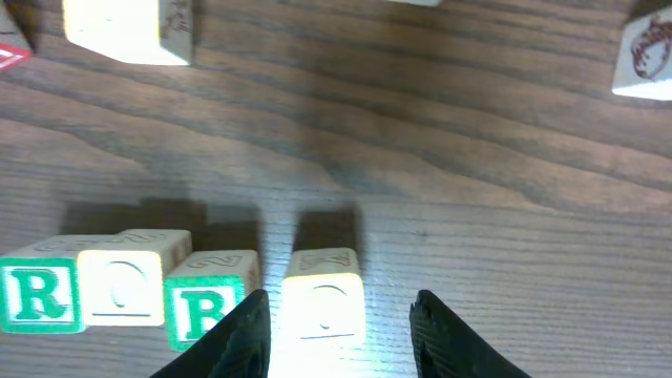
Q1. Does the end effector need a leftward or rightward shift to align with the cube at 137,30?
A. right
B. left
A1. B

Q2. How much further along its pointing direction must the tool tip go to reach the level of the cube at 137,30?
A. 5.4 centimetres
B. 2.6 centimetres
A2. A

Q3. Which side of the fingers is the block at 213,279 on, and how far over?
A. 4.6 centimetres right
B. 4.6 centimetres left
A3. B

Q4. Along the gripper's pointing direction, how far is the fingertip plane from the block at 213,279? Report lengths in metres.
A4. 0.028 metres

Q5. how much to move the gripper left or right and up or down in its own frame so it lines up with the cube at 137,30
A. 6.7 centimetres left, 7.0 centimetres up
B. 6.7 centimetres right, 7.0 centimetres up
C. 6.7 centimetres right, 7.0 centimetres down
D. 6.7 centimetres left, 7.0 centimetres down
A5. A

